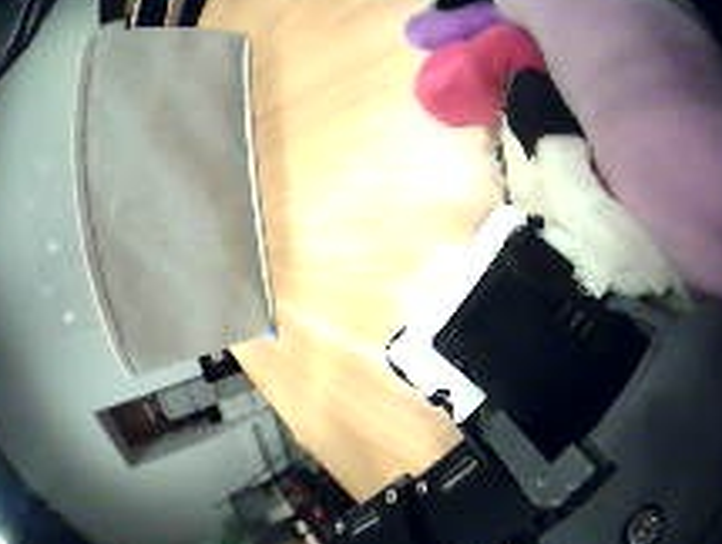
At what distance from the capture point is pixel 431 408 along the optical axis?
12.4 centimetres

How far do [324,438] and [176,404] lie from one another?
2.995 meters

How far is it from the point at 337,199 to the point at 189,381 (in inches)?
118.61

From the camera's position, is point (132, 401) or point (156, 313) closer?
point (156, 313)

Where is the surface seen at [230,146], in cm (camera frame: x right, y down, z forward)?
(-11.5, -11.8, 20.0)

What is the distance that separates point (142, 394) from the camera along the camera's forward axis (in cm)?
182.3

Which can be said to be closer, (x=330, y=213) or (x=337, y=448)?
(x=330, y=213)

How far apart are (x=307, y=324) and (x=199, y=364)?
2.756m

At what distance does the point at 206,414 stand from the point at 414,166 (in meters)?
3.835

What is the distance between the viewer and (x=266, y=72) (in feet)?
0.567

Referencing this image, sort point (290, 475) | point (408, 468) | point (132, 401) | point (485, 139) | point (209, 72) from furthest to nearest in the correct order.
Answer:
1. point (132, 401)
2. point (290, 475)
3. point (209, 72)
4. point (408, 468)
5. point (485, 139)

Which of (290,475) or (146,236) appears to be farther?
(290,475)

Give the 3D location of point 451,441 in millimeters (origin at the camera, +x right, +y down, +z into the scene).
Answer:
(52, 89, 117)

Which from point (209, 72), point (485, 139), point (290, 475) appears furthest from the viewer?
point (290, 475)

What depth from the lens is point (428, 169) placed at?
3.98 inches

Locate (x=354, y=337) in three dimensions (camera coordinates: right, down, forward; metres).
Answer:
(-0.004, 0.043, 0.163)

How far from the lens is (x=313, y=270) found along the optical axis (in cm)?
18.3

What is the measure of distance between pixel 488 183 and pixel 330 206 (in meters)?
0.093

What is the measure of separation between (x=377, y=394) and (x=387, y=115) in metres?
0.160

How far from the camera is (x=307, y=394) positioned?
0.810 ft

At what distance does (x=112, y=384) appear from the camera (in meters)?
1.606

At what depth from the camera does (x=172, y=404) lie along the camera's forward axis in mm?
2083

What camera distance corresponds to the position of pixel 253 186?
0.731 feet
